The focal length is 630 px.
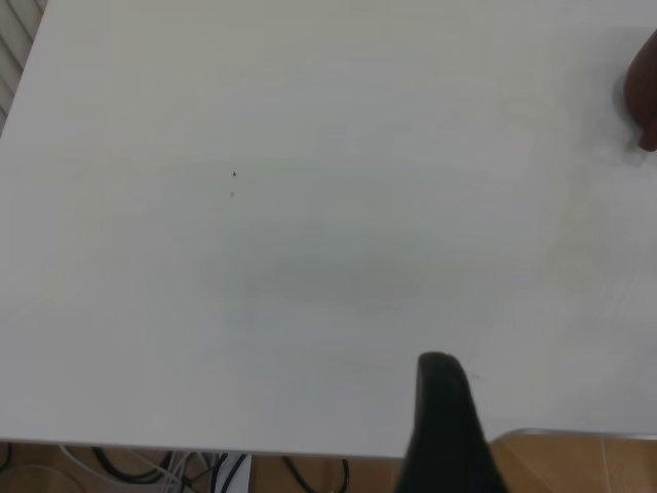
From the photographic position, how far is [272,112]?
0.59 m

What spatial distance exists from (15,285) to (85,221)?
7.5 centimetres

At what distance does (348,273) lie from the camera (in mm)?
517

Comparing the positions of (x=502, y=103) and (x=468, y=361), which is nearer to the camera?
(x=468, y=361)

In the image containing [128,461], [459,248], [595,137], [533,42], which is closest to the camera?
[459,248]

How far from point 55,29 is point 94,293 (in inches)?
11.86

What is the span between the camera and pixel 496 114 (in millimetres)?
582

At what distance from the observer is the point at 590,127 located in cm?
57.2

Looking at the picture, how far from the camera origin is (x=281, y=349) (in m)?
0.49

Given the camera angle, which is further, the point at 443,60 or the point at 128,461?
the point at 128,461

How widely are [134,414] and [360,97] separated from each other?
342 mm

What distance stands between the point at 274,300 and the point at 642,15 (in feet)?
1.52

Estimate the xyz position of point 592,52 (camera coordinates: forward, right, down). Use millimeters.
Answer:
(610, 247, -193)

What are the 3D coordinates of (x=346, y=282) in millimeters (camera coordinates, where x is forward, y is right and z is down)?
(513, 9, 24)

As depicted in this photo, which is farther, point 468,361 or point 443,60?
point 443,60

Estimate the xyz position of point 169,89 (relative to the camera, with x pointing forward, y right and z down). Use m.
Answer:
(0.605, -0.158, -0.157)

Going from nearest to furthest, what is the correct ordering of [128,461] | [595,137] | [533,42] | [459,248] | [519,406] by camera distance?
[519,406], [459,248], [595,137], [533,42], [128,461]

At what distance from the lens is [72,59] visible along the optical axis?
624mm

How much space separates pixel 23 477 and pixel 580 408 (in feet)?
4.28

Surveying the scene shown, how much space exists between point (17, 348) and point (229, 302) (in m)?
0.17

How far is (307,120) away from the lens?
0.58 metres

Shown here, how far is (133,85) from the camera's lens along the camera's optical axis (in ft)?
1.99

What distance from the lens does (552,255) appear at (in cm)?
51.9
